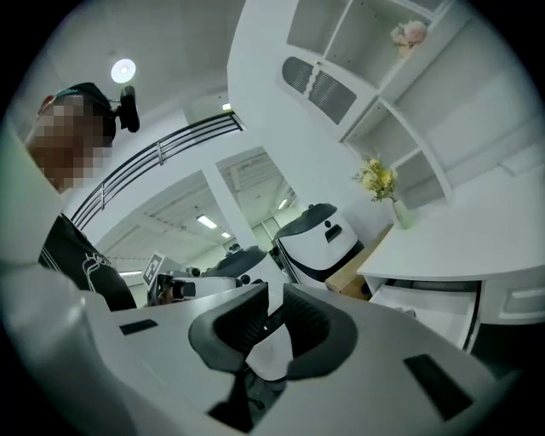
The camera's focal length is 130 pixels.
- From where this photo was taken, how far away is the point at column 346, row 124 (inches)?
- 20.0 inches
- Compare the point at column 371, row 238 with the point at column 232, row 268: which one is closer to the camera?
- the point at column 232, row 268
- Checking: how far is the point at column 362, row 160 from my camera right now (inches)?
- 22.1 inches
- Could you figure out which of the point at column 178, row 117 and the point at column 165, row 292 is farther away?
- the point at column 178, row 117
